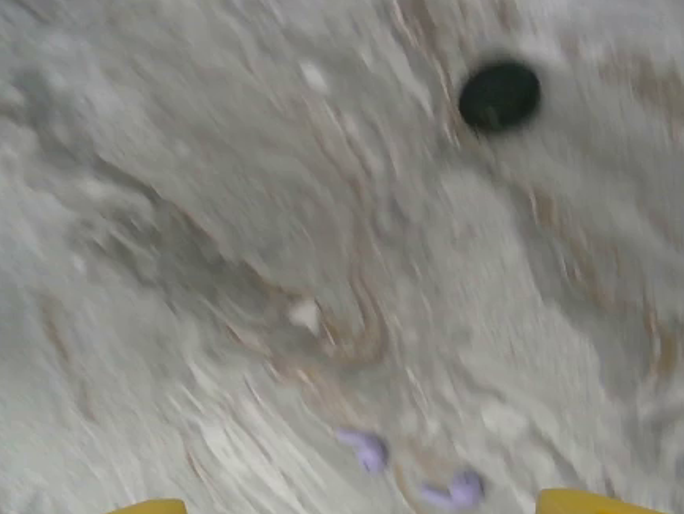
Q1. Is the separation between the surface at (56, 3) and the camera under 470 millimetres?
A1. no

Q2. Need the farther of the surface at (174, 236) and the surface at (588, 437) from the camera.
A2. the surface at (174, 236)

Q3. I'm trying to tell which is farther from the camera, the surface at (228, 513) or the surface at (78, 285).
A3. the surface at (78, 285)

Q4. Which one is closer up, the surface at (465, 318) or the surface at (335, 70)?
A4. the surface at (465, 318)

